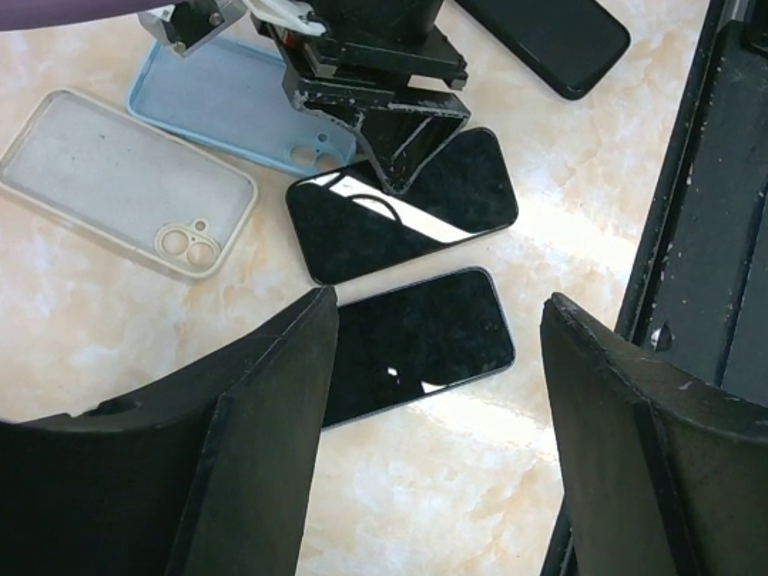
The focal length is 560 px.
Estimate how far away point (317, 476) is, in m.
0.340
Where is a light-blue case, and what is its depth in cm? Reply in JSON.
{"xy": [217, 99], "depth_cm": 37.4}
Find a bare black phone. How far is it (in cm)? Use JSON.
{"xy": [549, 22], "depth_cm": 41.9}
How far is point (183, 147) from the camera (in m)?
0.366
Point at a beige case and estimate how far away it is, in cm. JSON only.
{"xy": [84, 163], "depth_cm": 35.5}
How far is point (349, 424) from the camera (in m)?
0.348
